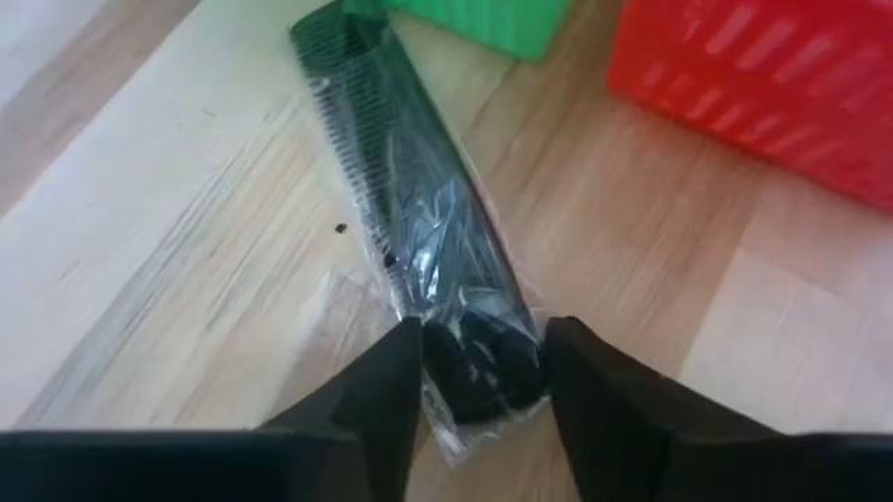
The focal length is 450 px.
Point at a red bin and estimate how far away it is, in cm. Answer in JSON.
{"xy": [782, 84], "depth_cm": 9.5}
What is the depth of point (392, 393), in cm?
6.8
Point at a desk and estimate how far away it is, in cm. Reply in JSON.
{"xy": [169, 251], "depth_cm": 11.0}
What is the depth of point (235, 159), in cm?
11.6
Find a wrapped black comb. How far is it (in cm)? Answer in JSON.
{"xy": [420, 225], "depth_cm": 10.2}
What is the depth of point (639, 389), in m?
0.069
